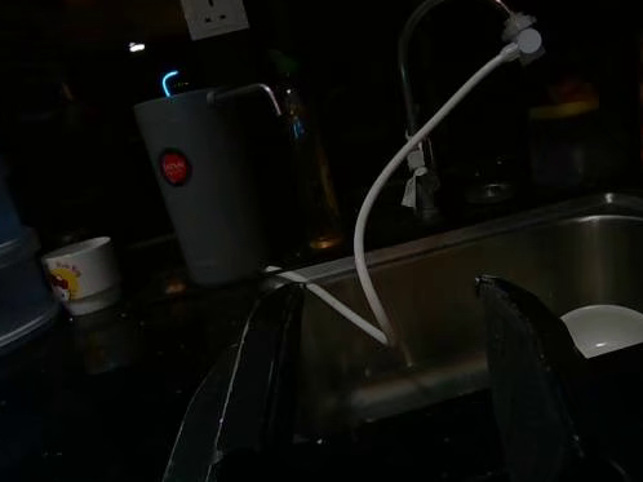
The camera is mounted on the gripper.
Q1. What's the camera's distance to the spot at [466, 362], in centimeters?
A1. 72.1

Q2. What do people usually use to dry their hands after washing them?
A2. A towel.

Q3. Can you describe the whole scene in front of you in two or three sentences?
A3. I see a dark kitchen counter with a metal sink, and a white hose runs from the faucet down into the sink area. To the left are a tall grey appliance with a spout and a red round badge, a bottle, and a white cup with a colorful print. My two black gripper fingers reach up from the bottom of the view.

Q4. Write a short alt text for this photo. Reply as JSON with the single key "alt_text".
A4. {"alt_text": "A dimly lit kitchen counter with a metal sink, a white hose hanging from the faucet, and black gripper fingers in the foreground."}

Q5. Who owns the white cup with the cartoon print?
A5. The photo can't tell me that.

